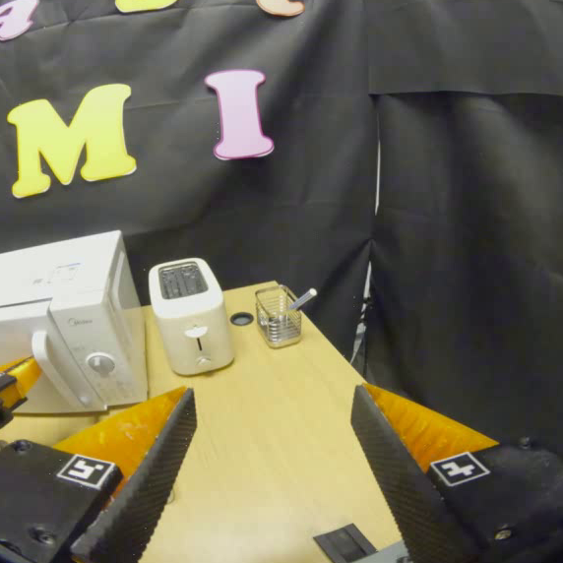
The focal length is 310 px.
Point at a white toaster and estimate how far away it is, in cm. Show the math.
Position in the image: (191, 317)
Opposite edges: (156, 324), (224, 308)
Size in the image = √((224 − 156)² + (324 − 308)²) = 70 px
Physical size ≈ 11.6 cm
Distance from the camera = focal length × physical size ÷ size in the image = 310 × 11.6 ÷ 70 = 51.4 cm
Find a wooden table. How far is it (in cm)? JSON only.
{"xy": [269, 469], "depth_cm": 34.8}
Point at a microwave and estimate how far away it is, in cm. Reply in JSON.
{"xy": [61, 301], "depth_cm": 34.6}
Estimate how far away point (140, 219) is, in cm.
79.1
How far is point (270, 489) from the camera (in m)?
0.315
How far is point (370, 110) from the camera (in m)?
0.819
